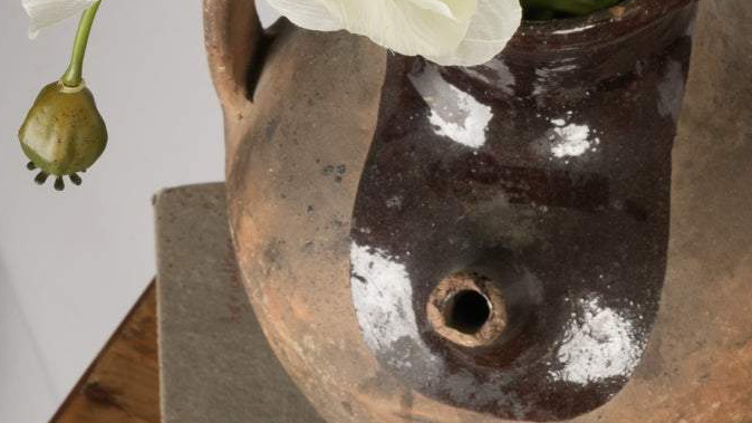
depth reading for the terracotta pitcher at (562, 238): 83 cm.
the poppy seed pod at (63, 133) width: 3 cm.
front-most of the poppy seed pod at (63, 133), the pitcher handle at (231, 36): The poppy seed pod.
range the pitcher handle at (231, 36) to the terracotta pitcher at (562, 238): 18 cm.
